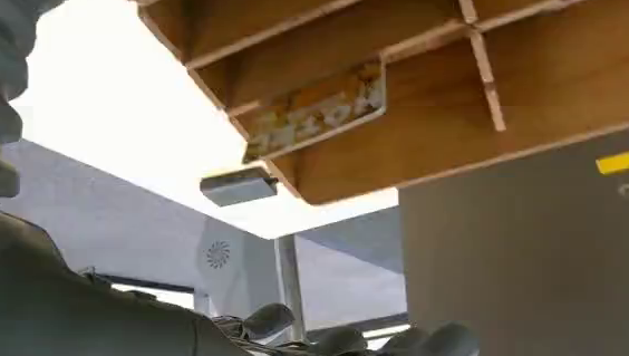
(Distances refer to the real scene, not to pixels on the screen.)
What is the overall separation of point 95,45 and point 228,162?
195mm

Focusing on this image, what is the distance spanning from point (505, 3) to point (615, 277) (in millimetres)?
188

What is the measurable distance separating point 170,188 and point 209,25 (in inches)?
14.49

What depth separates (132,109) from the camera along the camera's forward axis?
1.289 feet

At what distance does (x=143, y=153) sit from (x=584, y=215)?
14.57 inches

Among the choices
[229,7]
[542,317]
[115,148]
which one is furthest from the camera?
[115,148]

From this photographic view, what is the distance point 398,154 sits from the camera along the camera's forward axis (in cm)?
21.9

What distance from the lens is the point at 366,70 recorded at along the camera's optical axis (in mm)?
181

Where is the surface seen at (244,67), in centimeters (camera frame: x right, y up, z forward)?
(-2.9, 4.6, 21.1)

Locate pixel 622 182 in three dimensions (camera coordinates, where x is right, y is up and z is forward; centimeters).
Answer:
(20.0, -0.3, 30.0)

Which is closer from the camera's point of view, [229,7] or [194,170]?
[229,7]

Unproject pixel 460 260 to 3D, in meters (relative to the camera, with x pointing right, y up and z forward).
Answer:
(0.100, -0.057, 0.321)

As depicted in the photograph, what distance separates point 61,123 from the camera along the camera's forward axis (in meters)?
0.397

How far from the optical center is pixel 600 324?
0.841 ft

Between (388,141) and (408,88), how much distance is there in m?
0.028

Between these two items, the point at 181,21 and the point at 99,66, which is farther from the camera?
the point at 99,66

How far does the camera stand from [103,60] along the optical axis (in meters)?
0.334

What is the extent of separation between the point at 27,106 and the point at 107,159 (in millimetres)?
96

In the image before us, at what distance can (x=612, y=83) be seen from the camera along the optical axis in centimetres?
18.9

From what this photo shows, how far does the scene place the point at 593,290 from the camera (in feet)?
0.882

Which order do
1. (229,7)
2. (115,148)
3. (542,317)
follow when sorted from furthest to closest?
(115,148), (542,317), (229,7)

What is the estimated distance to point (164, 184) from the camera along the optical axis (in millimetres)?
525

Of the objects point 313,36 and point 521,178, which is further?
point 521,178
